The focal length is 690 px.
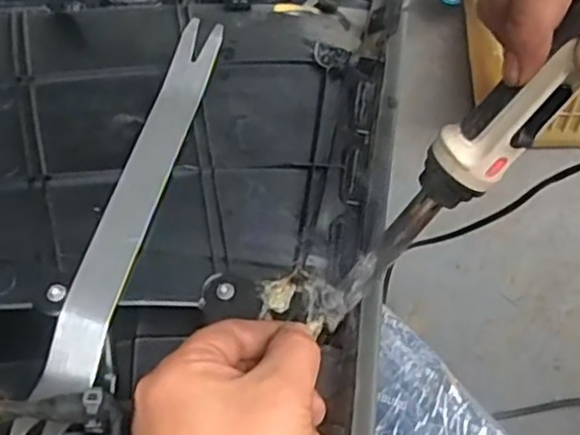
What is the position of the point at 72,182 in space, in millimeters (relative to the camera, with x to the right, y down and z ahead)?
(-109, -18, 366)

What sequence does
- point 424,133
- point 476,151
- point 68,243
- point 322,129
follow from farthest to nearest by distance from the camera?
1. point 424,133
2. point 322,129
3. point 68,243
4. point 476,151

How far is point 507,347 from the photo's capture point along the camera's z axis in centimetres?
55.6

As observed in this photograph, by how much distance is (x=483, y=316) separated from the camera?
568 mm

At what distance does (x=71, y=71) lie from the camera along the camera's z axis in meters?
0.41

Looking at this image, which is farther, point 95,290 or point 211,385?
point 95,290

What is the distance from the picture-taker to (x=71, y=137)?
38.3 centimetres

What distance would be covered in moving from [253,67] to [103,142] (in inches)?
4.01

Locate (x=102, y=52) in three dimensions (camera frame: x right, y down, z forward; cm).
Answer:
(-11.2, -10.0, 43.3)

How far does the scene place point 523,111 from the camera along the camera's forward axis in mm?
245

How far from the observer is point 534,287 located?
579 millimetres

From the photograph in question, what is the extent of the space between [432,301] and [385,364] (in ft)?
0.67

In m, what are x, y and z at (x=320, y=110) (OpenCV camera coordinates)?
(0.019, -0.064, 0.409)

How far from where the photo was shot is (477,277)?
0.58 meters

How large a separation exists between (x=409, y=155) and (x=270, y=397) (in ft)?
1.37

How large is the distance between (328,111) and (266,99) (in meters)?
0.04

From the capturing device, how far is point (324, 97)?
1.364 feet

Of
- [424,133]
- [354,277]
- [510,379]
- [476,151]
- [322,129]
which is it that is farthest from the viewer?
[424,133]

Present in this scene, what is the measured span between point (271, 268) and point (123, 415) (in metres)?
0.10

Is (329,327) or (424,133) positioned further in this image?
(424,133)

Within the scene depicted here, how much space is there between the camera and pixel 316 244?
36.2 centimetres

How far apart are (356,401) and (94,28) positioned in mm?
293

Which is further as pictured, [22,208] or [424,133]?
[424,133]
